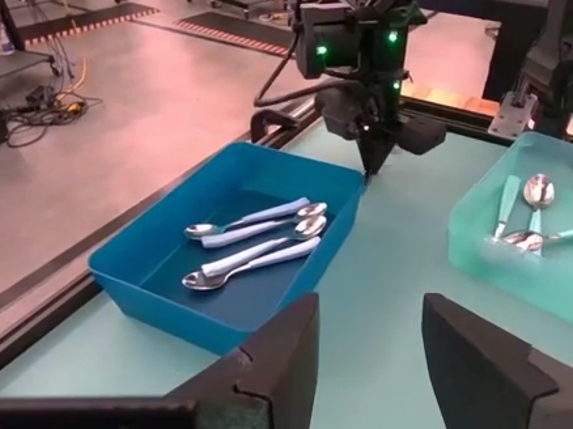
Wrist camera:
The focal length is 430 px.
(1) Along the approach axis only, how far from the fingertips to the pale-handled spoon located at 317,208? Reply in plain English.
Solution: Ignoring sideways offset, the pale-handled spoon located at 317,208 is ahead of the fingertips along the tool axis by 415 mm.
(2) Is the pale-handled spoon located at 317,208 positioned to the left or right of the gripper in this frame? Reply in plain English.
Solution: Horizontally, the pale-handled spoon located at 317,208 is offset from the gripper to the left.
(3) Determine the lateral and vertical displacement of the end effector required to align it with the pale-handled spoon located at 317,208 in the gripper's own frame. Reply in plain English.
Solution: To line the gripper up with the pale-handled spoon located at 317,208 in its own frame, it should move 32 mm to the left and 93 mm down.
